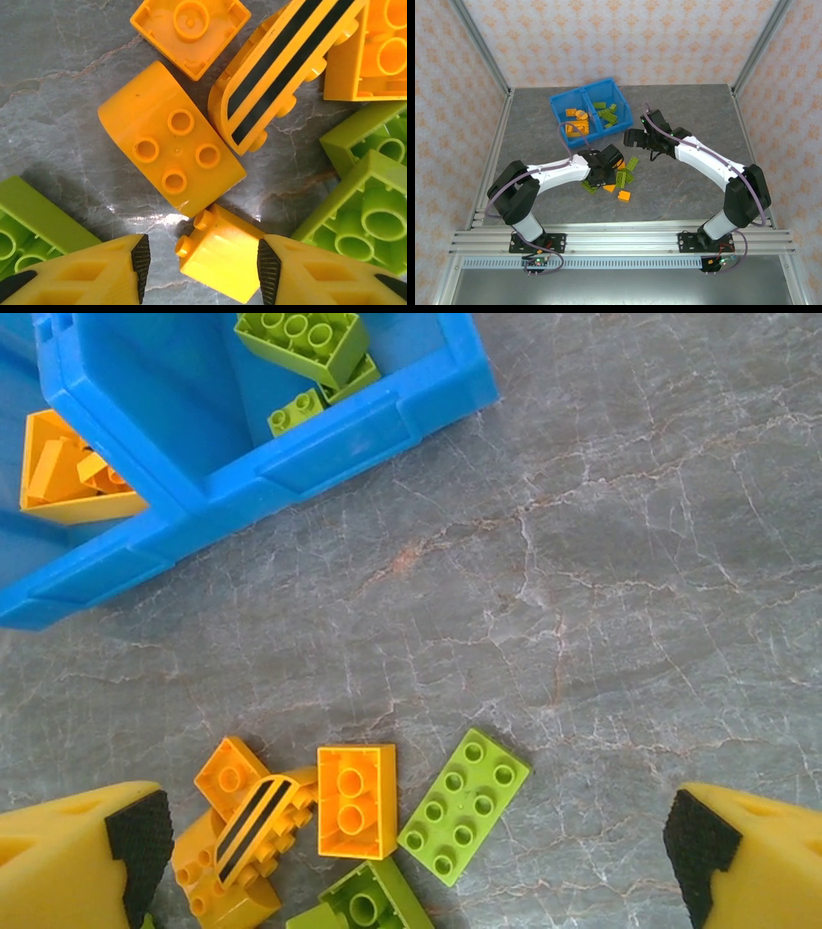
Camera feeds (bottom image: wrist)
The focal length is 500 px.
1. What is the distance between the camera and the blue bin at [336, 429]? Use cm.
21.8 centimeters.
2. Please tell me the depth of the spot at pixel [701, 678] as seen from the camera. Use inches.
8.1 inches.
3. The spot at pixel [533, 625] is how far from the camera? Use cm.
23.2 centimeters.
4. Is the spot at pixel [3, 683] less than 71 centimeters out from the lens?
Yes.
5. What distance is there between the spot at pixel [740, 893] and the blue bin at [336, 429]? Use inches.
8.1 inches.
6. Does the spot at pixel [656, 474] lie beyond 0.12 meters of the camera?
Yes.
